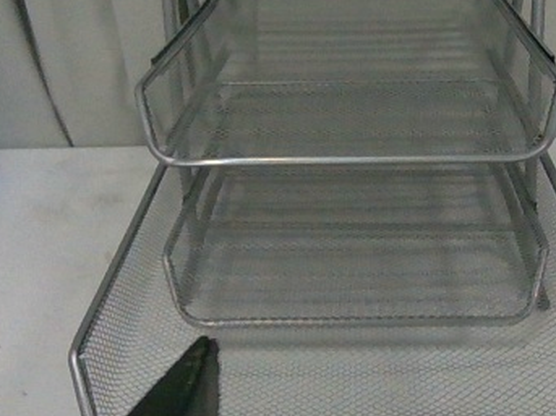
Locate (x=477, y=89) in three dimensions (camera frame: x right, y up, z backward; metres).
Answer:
(0.204, 0.121, -0.644)

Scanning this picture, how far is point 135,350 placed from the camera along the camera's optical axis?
334 millimetres

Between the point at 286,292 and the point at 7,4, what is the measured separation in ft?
1.352

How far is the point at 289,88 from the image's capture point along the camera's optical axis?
26.20 inches

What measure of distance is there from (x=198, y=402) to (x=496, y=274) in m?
0.462

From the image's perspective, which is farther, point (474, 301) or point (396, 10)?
point (396, 10)

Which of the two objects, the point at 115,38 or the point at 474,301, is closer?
the point at 474,301

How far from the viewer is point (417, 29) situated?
0.625 meters

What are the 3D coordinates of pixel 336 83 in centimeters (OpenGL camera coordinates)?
(6.1, 12.9, -66.2)

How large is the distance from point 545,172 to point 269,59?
1.171 feet

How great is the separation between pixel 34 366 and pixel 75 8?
361 millimetres

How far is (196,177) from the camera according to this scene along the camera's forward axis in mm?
470

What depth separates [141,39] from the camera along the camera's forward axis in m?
0.650

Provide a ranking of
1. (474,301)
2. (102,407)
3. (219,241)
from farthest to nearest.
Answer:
(219,241), (474,301), (102,407)

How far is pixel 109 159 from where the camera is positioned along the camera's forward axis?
731 millimetres

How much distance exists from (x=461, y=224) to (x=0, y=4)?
496 mm

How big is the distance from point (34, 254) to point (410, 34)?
408 mm

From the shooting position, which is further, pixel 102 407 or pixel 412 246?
pixel 412 246

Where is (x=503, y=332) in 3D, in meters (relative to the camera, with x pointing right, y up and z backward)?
(0.161, -0.089, -0.451)

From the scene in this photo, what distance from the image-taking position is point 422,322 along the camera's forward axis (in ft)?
1.531

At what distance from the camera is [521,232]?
435 mm

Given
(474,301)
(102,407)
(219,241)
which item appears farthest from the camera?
(219,241)

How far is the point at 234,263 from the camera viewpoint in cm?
54.9
